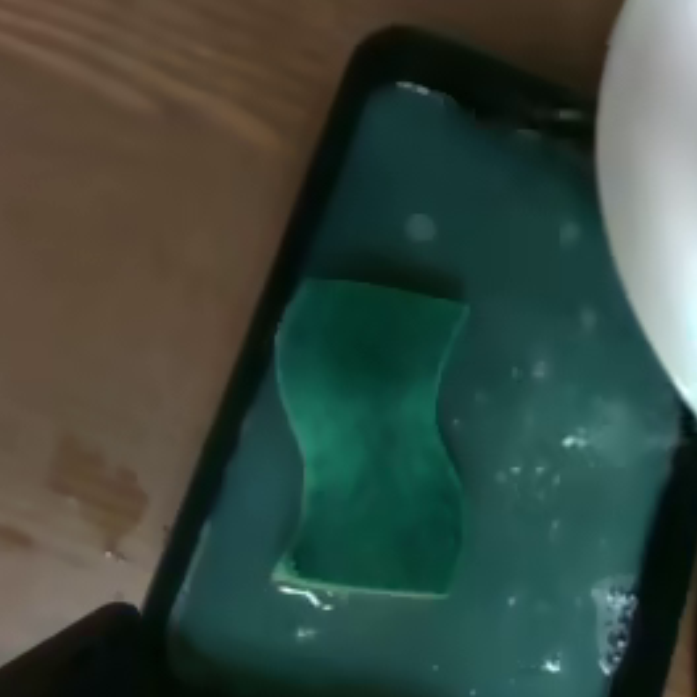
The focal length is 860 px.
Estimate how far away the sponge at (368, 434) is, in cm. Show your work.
Physical size ~ 11.4 cm
Endpoints: (364, 588), (372, 282)
Size in the image = sqrt((372 - 364)**2 + (588 - 282)**2) = 306 px
Depth = focal length * physical size / size in the image = 860 * 11.4 / 306 = 32.0 cm
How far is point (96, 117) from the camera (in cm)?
34.6
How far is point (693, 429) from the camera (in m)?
0.365
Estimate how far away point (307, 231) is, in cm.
34.2
